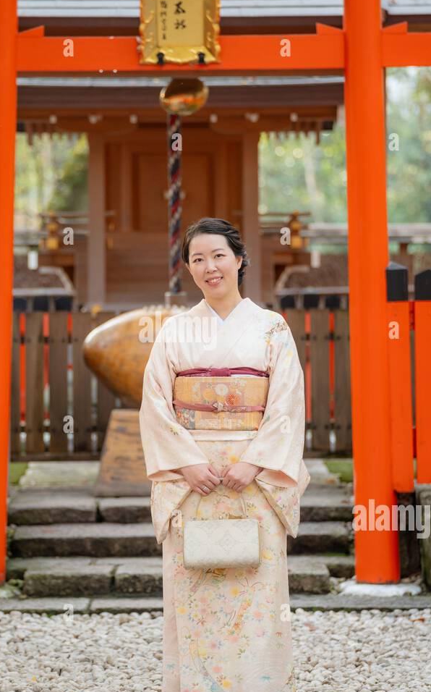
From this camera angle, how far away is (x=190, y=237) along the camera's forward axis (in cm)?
374

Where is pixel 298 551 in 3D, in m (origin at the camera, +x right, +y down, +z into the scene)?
(0.50, 1.24, 6.09)

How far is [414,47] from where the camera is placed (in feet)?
19.2

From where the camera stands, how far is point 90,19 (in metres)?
7.48

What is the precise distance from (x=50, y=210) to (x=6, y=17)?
1255 cm

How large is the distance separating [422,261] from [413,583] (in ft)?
32.3

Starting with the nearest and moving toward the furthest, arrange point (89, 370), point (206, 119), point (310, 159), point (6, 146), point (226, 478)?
point (226, 478), point (6, 146), point (89, 370), point (206, 119), point (310, 159)

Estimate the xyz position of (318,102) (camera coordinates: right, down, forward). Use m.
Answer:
(1.06, -2.51, 10.47)

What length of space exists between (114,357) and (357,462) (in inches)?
76.5

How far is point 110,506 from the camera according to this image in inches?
249

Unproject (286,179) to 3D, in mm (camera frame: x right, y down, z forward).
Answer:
(2329, -5463, 33249)

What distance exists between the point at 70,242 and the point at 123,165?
4.65 feet

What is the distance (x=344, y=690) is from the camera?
4157 mm

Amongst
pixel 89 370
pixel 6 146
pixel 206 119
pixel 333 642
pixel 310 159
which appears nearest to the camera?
pixel 333 642

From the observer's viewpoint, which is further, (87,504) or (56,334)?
(56,334)

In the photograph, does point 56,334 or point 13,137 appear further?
point 56,334

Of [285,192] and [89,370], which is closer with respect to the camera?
[89,370]

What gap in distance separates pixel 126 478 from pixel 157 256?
18.6 ft

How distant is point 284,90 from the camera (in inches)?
411

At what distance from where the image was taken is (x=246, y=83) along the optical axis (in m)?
10.2

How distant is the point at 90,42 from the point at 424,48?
192 centimetres

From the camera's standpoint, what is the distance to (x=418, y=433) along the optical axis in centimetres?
579

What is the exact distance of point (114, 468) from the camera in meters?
6.67
